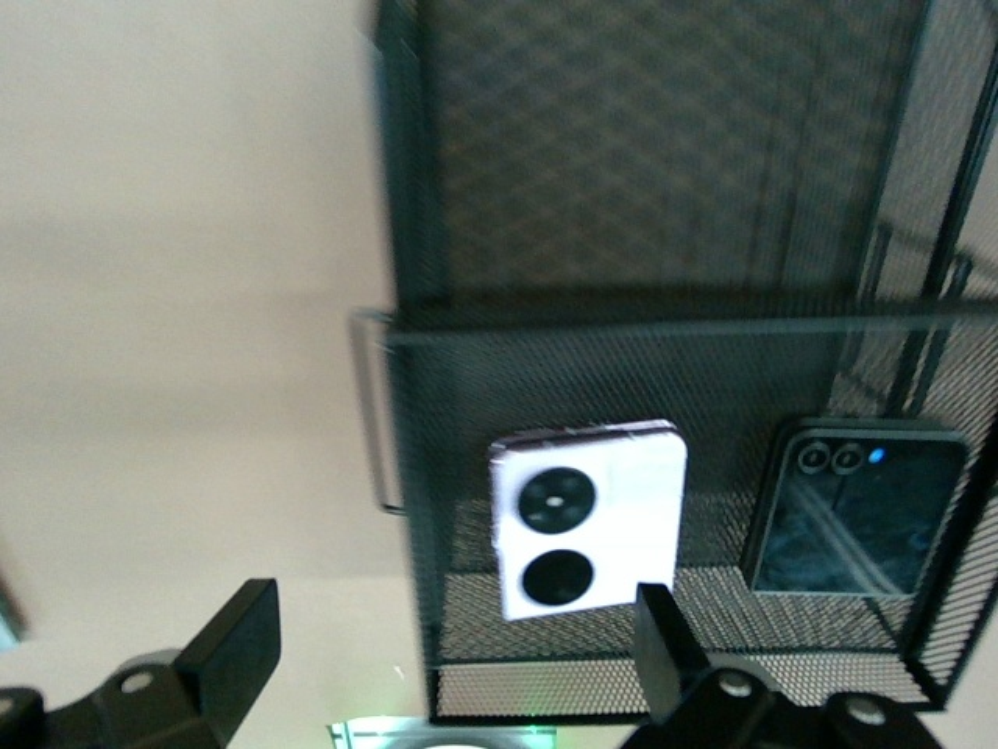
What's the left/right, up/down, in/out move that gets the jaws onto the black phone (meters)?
0.155 right, 0.005 up and 0.078 forward
